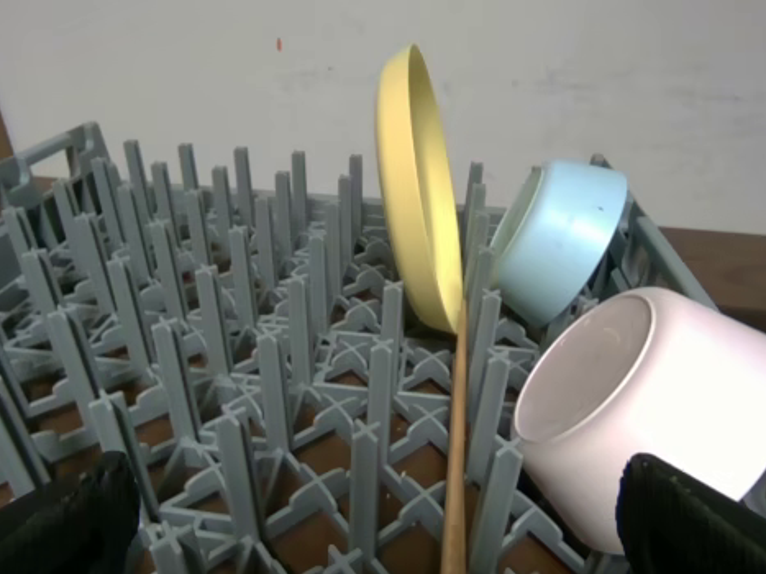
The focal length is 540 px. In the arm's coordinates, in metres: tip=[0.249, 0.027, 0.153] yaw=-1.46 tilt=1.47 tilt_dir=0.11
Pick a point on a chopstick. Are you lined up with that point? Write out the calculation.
Chopstick: pixel (458, 443)
Going straight down, the gripper lands: below the image
Error right in the image ~ 0.048 m
Error up in the image ~ 0.128 m
Image right, in the arm's axes = (cos(yaw), sin(yaw)) = (cos(-1.46), sin(-1.46)) = (0.111, -0.994)
Image up, in the arm's axes = (-sin(yaw), cos(yaw)) = (0.994, 0.111)
Move = error right * image right + error up * image up = 0.048 * (0.111, -0.994) + 0.128 * (0.994, 0.111) = (0.133, -0.034) m
New position = tip + move = (0.249, 0.027) + (0.133, -0.034) = (0.382, -0.007) m
Distance to move = sqrt(0.133**2 + (-0.034)**2) = 0.137 m
Lined up (within 0.02 m)? 0.137 >= 0.02, so no
